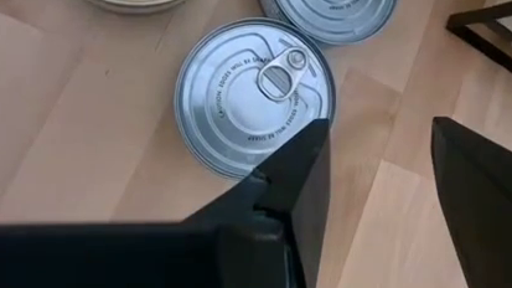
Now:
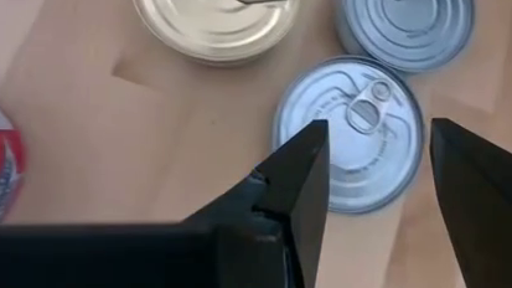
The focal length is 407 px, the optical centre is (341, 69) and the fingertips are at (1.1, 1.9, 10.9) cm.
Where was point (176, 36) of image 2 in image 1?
out of view
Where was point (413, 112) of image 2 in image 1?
[327, 84]
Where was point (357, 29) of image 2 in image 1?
out of view
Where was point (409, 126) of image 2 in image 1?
[321, 97]
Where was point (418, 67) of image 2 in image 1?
[337, 40]
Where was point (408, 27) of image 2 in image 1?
out of view
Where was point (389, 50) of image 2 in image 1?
[310, 19]
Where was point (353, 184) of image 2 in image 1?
[255, 150]
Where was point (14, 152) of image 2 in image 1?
out of view
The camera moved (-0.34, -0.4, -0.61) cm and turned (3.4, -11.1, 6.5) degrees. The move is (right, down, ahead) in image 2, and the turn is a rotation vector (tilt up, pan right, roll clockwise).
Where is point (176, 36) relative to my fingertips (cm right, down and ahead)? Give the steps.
Match in image 1: out of view, so can't triangulate
Depth ≈ 19.8 cm
Right of the camera = (x − centre x) × depth / focal length = (176 − 341) × 19.8 / 407 = -8.0 cm
Down from the camera = (y − centre y) × depth / focal length = (36 − 69) × 19.8 / 407 = -1.6 cm
Offset = (right, down, depth) − fingertips = (-8.0, -1.6, 19.8) − (1.1, 1.9, 10.9) = (-9.1, -3.5, 8.9) cm
Would the fingertips close on that exact spot? no
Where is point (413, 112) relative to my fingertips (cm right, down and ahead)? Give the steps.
Match in image 1: (327, 84)
Lens distortion: small
Corrected for the turn = (327, 84) rotated by (-3.4, 11.1, -6.5) degrees = (410, 106)
Shift in y = 106 − 112 = -6 px, too small to triangulate
Depth ≈ 23.3 cm
Right of the camera = (x − centre x) × depth / focal length = (413 − 341) × 23.3 / 407 = 4.1 cm
Down from the camera = (y − centre y) × depth / focal length = (112 − 69) × 23.3 / 407 = 2.5 cm
Offset = (right, down, depth) − fingertips = (4.1, 2.5, 23.3) − (1.1, 1.9, 10.9) = (3.0, 0.6, 12.4) cm
Would the fingertips close on that exact spot? no
